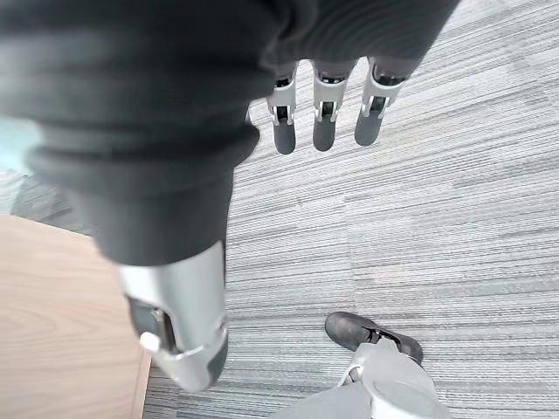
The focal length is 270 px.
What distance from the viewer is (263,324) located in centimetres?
62.9

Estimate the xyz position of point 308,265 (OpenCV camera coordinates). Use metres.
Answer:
(0.095, 0.095, 0.613)

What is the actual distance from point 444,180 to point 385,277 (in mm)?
223

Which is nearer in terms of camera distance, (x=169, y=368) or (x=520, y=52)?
(x=169, y=368)

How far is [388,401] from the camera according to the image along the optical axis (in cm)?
21.2

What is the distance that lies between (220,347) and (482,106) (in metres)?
0.705

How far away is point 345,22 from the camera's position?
67 millimetres

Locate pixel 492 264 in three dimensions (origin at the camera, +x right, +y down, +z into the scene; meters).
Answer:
(0.389, 0.072, 0.476)

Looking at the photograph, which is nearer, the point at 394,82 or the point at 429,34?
the point at 429,34

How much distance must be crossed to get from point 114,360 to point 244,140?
800 mm

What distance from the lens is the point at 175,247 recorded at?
61 mm

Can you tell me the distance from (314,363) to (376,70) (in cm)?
56.0

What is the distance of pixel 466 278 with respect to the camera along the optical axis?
1.597ft

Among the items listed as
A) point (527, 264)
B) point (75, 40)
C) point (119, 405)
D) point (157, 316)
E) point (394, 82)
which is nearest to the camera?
point (75, 40)

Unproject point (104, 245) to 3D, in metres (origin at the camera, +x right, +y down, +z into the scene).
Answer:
(-0.036, 0.005, 0.062)

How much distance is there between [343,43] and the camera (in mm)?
75

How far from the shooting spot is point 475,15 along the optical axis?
620mm

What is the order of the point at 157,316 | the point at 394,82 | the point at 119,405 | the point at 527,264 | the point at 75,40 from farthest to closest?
the point at 119,405, the point at 527,264, the point at 394,82, the point at 157,316, the point at 75,40

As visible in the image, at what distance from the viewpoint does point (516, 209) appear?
483 mm

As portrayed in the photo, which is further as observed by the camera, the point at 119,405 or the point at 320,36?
the point at 119,405

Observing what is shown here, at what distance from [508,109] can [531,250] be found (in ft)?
0.913

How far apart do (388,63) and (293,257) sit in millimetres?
546

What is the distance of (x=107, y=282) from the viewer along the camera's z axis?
2.258ft
